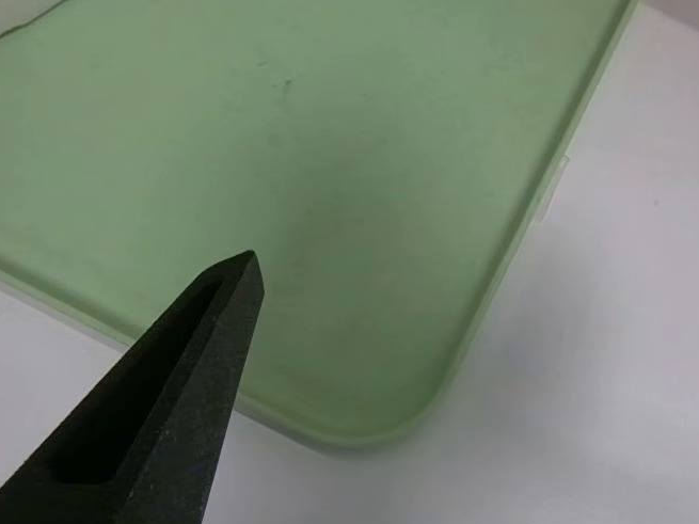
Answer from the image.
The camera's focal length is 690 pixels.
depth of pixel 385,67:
280 millimetres.
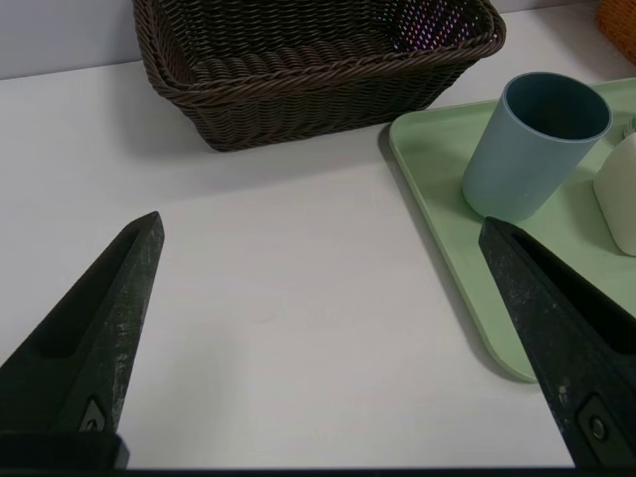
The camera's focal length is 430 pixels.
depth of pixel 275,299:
326 millimetres.
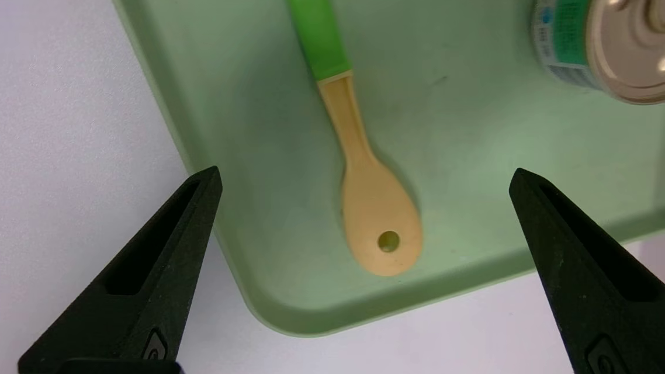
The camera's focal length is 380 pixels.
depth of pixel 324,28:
141 millimetres.
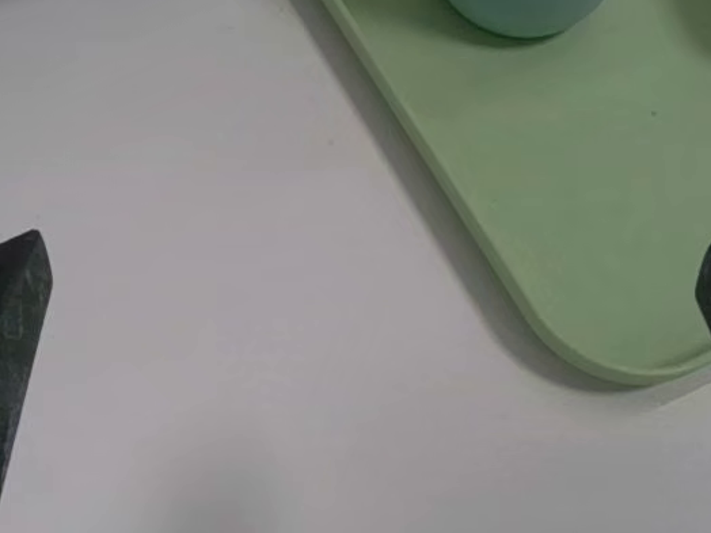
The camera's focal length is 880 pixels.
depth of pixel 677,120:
309 millimetres.
